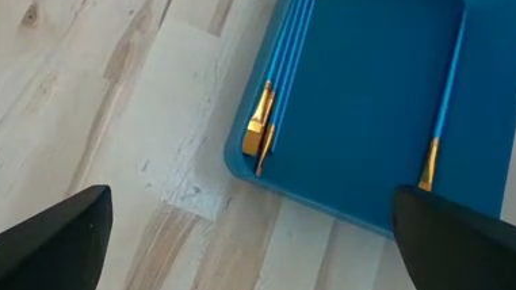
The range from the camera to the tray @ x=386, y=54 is 37 centimeters.
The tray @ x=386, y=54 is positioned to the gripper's right.
